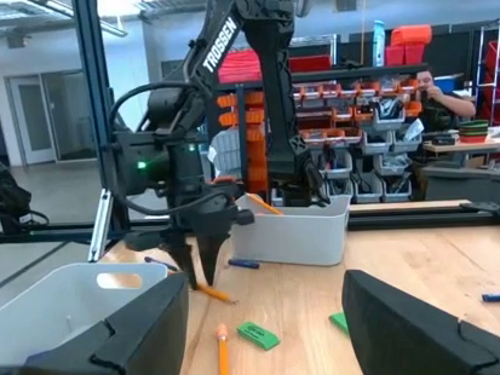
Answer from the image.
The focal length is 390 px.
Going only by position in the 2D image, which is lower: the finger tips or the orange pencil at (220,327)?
The orange pencil at (220,327).
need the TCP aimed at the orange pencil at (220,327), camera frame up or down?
Down.
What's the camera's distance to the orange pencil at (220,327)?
Approx. 45.0 centimeters.
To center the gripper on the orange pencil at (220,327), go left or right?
Left.
